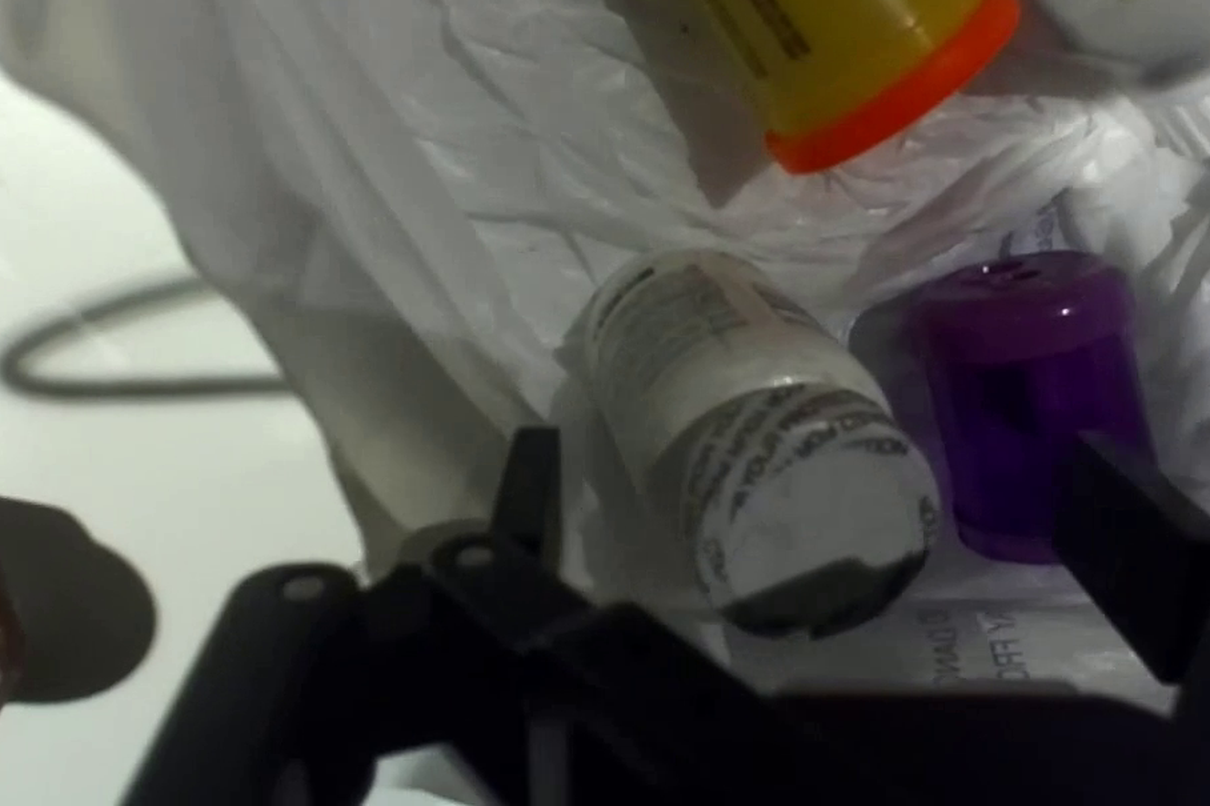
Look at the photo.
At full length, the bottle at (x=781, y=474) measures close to 3 inches.
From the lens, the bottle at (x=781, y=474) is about 6 inches away.
